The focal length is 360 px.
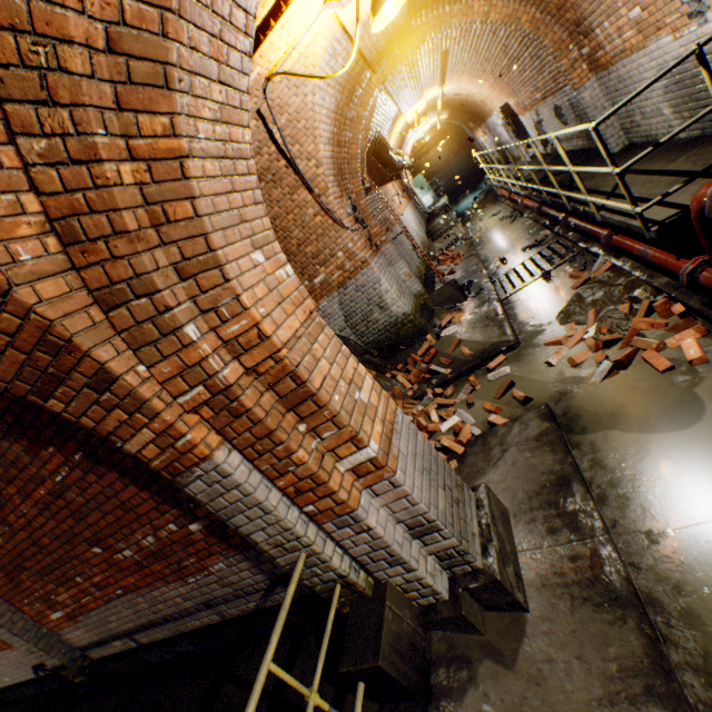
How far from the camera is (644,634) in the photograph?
2061mm

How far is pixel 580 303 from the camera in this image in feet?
16.6

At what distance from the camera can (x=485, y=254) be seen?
1057 cm

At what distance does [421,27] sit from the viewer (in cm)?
607

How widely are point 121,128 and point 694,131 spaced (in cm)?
646

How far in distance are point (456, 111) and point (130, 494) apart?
20940 mm

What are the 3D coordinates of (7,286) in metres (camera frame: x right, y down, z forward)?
(-1.50, -0.30, 1.53)

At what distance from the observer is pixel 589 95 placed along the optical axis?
606 cm

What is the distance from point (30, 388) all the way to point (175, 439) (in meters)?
0.81

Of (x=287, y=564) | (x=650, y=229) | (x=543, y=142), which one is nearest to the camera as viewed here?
(x=287, y=564)

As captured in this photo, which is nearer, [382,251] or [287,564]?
[287,564]

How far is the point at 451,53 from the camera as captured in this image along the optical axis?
8406 millimetres

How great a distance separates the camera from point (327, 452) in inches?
90.5

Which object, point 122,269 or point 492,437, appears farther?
point 492,437

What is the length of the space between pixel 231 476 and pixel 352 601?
1.36m

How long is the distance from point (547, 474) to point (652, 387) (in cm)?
134

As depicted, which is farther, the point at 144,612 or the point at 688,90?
the point at 688,90

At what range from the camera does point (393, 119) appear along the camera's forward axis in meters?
11.3

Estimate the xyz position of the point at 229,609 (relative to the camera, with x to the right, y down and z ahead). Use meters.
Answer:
(-1.22, 2.45, 3.44)

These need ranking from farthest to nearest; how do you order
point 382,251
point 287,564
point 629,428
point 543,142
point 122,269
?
1. point 543,142
2. point 382,251
3. point 629,428
4. point 287,564
5. point 122,269

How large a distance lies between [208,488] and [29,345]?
1.25 m

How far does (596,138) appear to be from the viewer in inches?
135

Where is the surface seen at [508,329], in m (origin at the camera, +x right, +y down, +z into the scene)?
(2.52, -0.43, 5.87)
